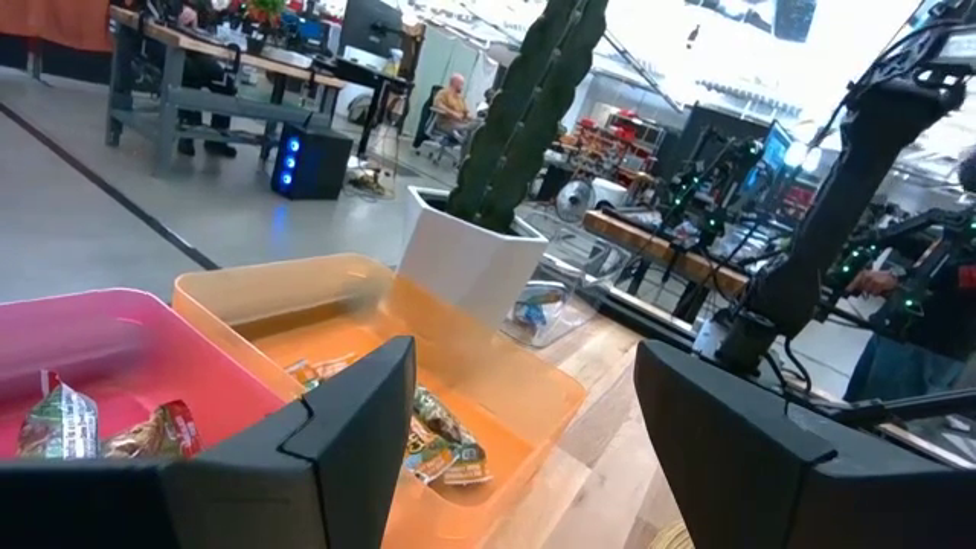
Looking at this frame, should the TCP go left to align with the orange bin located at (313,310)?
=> Yes.
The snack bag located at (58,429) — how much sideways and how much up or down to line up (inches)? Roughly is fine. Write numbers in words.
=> Left eight inches and down four inches.
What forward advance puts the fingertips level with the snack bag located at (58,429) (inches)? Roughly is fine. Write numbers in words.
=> Four inches.
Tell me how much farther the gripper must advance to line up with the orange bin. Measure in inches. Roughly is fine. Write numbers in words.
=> Thirteen inches.
